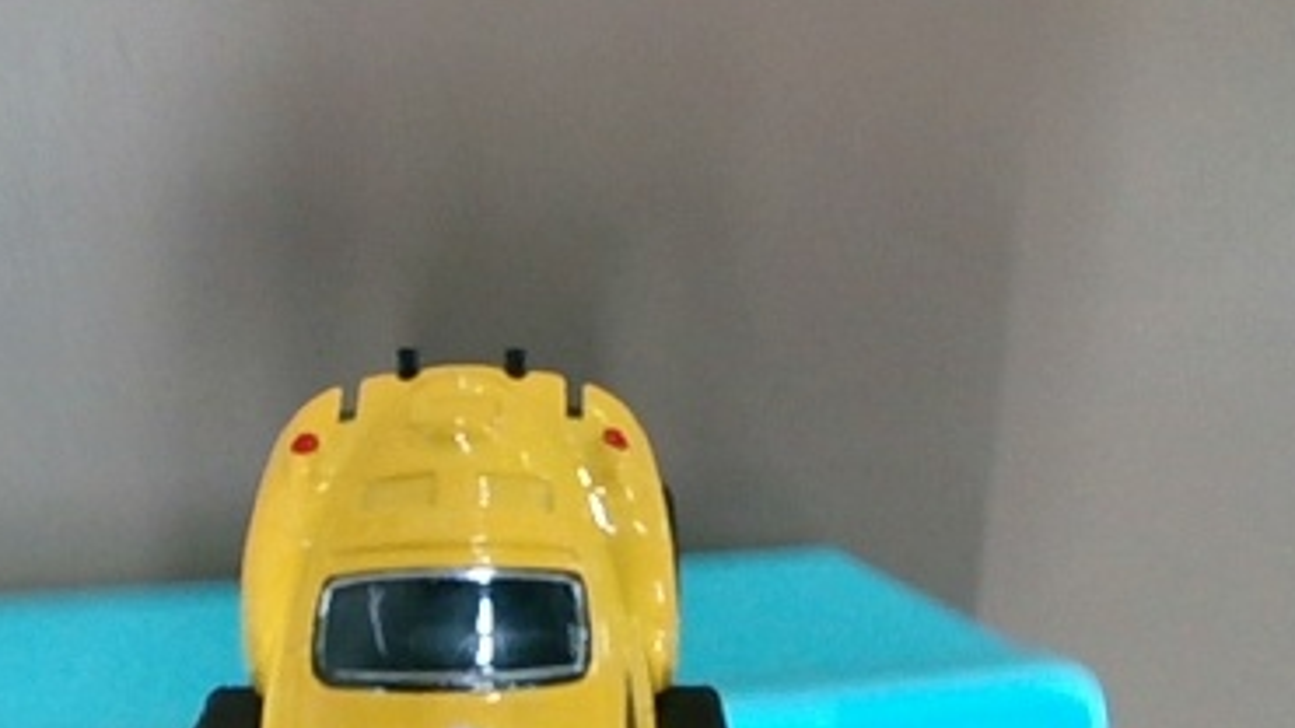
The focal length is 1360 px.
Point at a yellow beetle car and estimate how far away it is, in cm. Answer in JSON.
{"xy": [460, 544], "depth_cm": 12.8}
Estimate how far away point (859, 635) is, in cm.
31.9
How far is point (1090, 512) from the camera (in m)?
0.415
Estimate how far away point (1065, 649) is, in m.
0.420
